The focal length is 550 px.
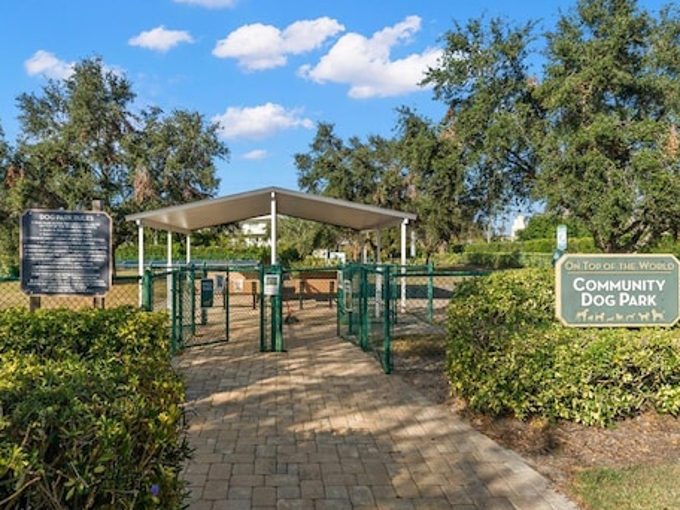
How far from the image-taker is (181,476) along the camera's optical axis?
12.7 feet

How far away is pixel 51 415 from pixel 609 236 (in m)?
13.8

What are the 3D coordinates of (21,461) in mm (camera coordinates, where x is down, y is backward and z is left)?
(629, -1603, 969)

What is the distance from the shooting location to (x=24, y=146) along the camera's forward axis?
19197 mm

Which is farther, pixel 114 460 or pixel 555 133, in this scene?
pixel 555 133

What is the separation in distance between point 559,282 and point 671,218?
9.04 m

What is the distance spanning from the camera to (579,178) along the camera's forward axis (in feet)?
43.0

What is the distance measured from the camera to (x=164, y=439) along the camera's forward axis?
2.10 m

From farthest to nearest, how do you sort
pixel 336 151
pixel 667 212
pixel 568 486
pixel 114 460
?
pixel 336 151
pixel 667 212
pixel 568 486
pixel 114 460

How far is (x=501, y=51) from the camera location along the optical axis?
15079 mm

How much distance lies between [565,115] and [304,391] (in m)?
11.1

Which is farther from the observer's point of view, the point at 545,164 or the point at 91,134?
the point at 91,134

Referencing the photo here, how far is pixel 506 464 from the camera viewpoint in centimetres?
414

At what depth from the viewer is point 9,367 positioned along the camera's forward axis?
8.00 ft

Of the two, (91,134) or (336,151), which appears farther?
(336,151)

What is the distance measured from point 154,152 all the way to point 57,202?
12.7ft

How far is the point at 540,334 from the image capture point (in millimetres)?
5005

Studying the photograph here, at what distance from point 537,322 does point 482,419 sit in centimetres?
122

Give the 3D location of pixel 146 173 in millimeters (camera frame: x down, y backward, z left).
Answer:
(-2943, -19456, 7002)

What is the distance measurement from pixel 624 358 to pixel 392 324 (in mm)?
7032

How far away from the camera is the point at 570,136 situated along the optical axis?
43.1 feet

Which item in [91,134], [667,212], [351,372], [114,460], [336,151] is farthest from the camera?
[336,151]

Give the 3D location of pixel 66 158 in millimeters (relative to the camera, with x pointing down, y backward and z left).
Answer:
(-3440, -19041, 9787)
